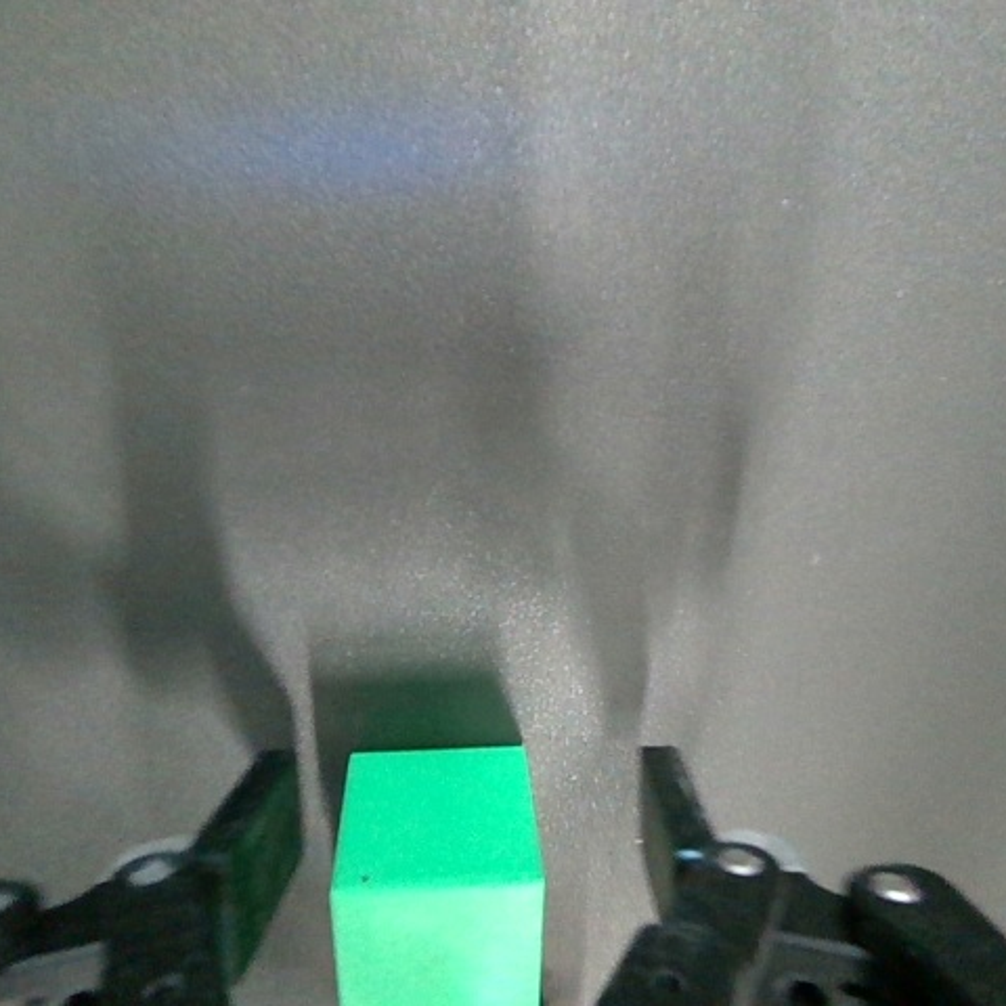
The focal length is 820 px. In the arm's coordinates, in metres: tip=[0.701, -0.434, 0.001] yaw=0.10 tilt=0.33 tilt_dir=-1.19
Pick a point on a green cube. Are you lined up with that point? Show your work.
Green cube: pixel (436, 868)
Going straight down, the gripper lands at: (471, 819)
Offset right in the picture: about -0.006 m
Offset up in the picture: about 0.018 m, ignoring height (the point only appears below the landing spot because of the viewpoint)
Picture right, in the arm's axes = (cos(yaw), sin(yaw)) = (cos(0.10), sin(0.10)) = (0.995, 0.100)
Picture up, in the arm's axes = (-sin(yaw), cos(yaw)) = (-0.100, 0.995)
Move = offset right * picture right + offset up * picture up = -0.006 * (0.995, 0.100) + 0.018 * (-0.100, 0.995) = (-0.008, 0.017) m
Goal = tip + move = (0.701, -0.434) + (-0.008, 0.017) = (0.693, -0.417) m
Distance to move = sqrt((-0.008)^2 + 0.017^2) = 0.019 m
Lined up (within 0.02 m)? 0.019 < 0.02, so yes
